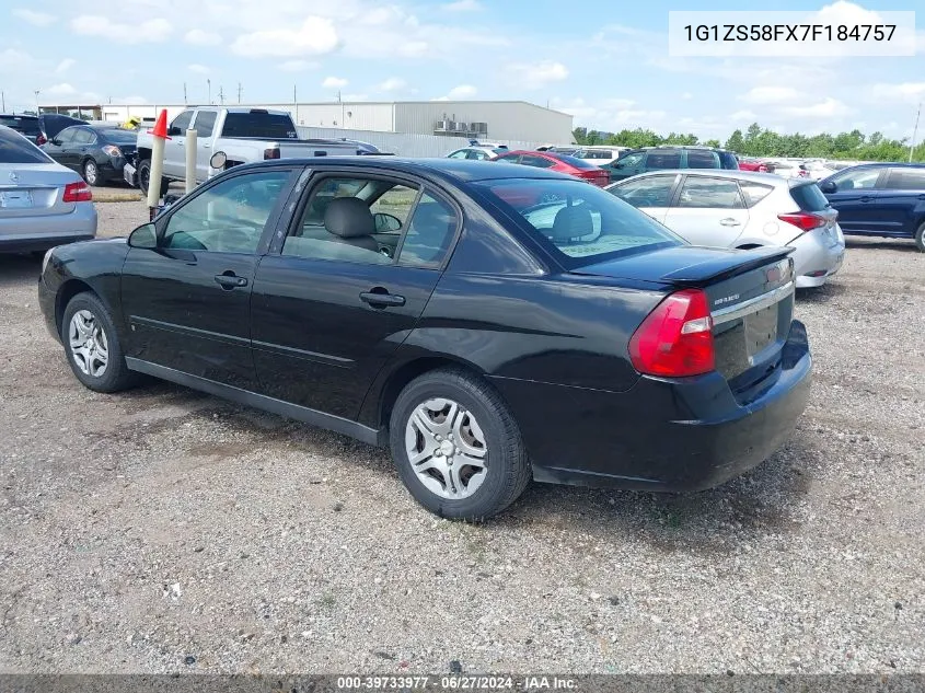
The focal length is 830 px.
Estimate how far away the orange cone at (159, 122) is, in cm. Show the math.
Endpoints: (166, 109), (156, 137)
Physical size ≈ 35.4 cm
Size in the image = √((166 − 156)² + (137 − 109)²) = 30 px
Distance from the camera = focal length × physical size / size in the image = 830 × 35.4 / 30 = 979.4 cm
